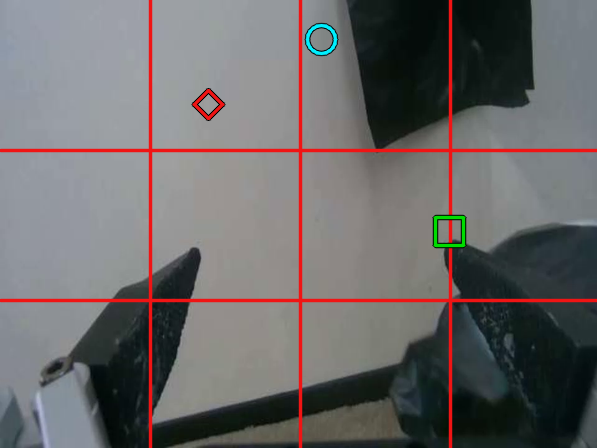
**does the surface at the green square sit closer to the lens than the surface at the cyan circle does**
No.

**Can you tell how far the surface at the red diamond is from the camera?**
Roughly 50.9 centimetres.

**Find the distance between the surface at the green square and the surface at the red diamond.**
Roughly 46.8 centimetres.

